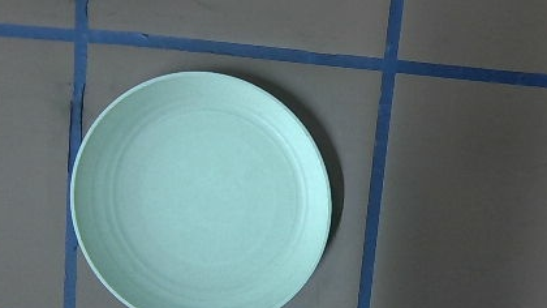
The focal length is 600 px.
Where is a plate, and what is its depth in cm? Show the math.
Position in the image: (202, 191)
Edge pixels: (86, 258), (314, 144)
Size in pixels = sqrt((314 - 86)**2 + (258 - 144)**2) = 255 px
True size ~ 20.0 cm
Distance from the camera = focal length * true size / size in pixels = 600 * 20.0 / 255 = 47.1 cm
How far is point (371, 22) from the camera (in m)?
0.462
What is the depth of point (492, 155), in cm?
47.1
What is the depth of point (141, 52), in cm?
47.3
